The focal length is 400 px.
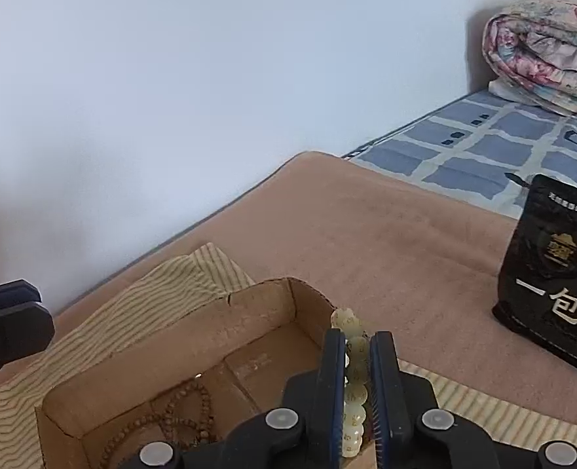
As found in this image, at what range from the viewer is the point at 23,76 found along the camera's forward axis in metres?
0.337

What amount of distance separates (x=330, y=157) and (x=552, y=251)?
406mm

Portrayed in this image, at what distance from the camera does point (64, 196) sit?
42.4 centimetres

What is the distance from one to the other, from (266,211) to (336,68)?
0.288 meters

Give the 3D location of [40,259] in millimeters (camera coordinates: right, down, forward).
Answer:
(-304, 29, 424)

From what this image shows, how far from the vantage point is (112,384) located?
0.302 m

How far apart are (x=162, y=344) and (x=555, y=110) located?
101.8 cm

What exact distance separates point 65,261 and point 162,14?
31.8 centimetres

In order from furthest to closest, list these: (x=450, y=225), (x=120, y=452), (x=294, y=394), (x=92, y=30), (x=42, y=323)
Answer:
(x=450, y=225), (x=92, y=30), (x=120, y=452), (x=42, y=323), (x=294, y=394)

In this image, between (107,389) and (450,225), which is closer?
(107,389)

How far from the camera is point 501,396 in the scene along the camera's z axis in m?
0.285

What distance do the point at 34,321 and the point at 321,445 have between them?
0.350 ft

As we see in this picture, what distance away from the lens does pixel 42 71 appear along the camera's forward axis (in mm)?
351

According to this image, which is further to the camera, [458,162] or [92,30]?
[458,162]

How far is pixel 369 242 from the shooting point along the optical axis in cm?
47.9

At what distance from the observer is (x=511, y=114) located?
0.826m

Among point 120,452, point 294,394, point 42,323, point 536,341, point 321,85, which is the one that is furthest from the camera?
point 321,85

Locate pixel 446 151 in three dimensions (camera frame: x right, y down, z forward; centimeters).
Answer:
(29.4, -15.8, 70.6)

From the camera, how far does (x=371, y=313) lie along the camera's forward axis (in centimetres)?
38.8

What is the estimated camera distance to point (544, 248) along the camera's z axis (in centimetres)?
29.7

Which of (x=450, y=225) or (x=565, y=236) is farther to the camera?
(x=450, y=225)

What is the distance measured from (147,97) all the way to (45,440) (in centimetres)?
38.3

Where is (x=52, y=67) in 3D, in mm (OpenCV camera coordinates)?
(-262, -177, 356)
